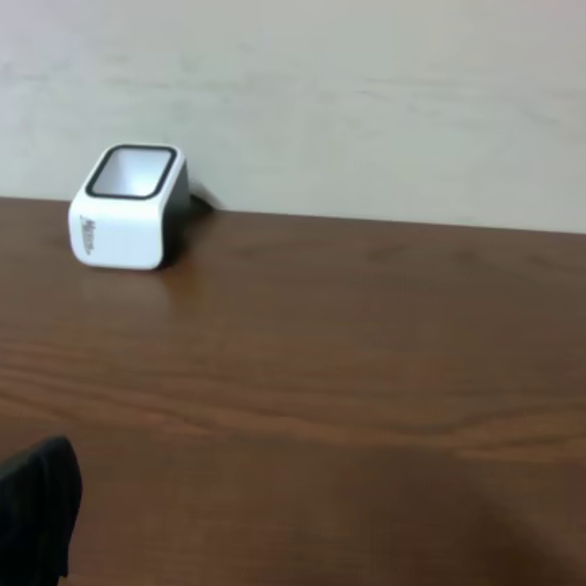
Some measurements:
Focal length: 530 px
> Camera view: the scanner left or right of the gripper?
left
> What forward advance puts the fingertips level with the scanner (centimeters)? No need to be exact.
~37 centimeters
